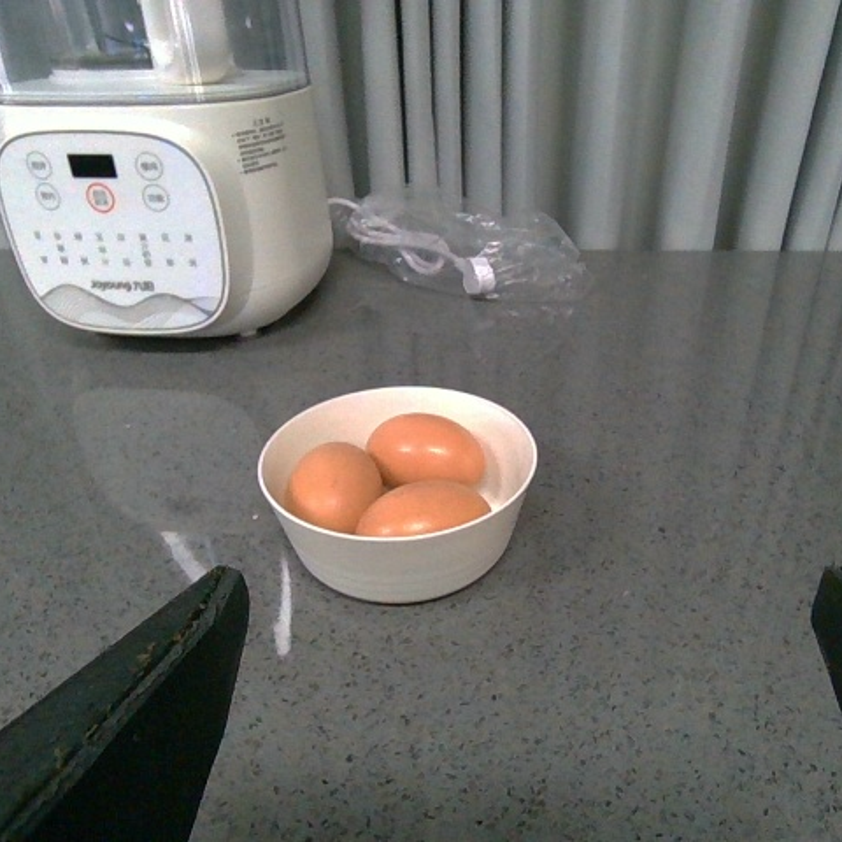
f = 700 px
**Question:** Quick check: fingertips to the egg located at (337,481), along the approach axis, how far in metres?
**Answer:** 0.165 metres

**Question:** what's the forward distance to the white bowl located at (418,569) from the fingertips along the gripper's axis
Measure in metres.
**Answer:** 0.127 metres

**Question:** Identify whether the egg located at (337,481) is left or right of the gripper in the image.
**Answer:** Left

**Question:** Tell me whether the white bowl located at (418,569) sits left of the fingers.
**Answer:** Yep

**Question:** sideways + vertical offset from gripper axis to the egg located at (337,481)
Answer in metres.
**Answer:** 0.060 metres to the left; 0.094 metres down

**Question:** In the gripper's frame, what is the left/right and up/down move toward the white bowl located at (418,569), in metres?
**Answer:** 0.024 metres to the left; 0.108 metres down

